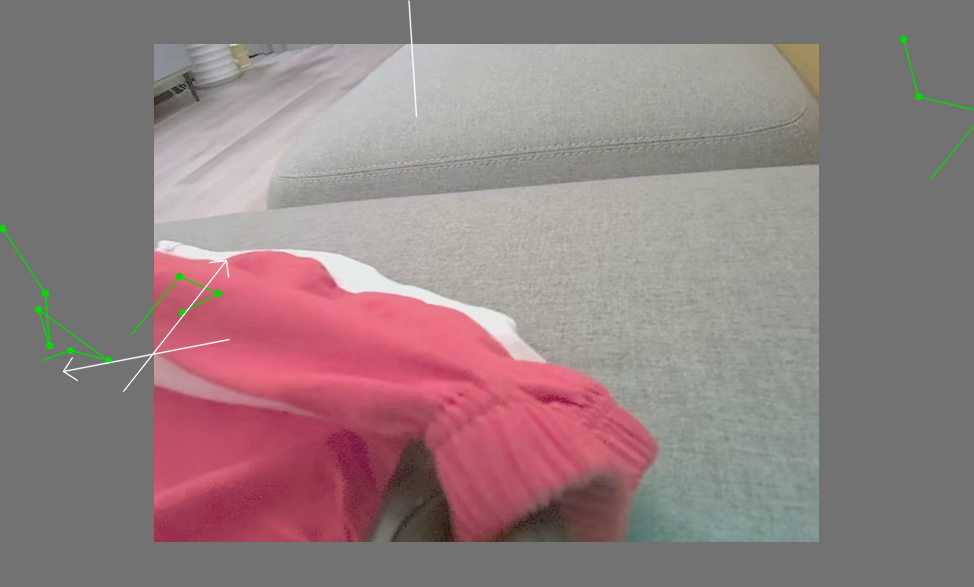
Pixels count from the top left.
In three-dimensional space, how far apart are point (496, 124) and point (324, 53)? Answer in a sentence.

It comes to 334.1 centimeters.

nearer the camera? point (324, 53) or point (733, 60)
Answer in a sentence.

The closer one is point (733, 60).

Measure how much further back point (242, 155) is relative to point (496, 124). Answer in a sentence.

Point (242, 155) sits 137.9 centimeters further back.

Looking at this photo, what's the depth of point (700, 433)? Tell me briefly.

Maybe 14.4 centimeters.

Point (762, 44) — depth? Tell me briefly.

About 60.8 centimeters from the camera.

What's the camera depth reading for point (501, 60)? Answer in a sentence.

Its depth is about 62.3 centimeters.

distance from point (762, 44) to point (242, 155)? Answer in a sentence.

My estimate is 174.0 centimeters.

